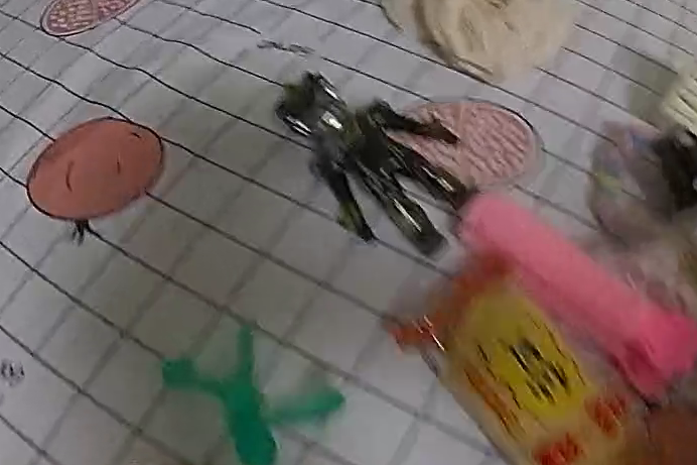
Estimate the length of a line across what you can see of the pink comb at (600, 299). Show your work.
True size ≈ 10.5 cm
Endpoints: (479, 197), (685, 371)
Apparent size = √((685 − 479)² + (371 − 197)²) = 270 px
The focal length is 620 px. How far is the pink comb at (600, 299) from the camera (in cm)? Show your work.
Distance = focal length × true size ÷ apparent size = 620 × 10.5 ÷ 270 = 24.1 cm
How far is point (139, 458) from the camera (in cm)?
19.9
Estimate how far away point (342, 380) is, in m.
0.23
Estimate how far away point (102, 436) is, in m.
0.20
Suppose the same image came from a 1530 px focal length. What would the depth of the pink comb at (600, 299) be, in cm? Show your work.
Distance = focal length × true size ÷ apparent size = 1530 × 10.5 ÷ 270 = 59.5 cm
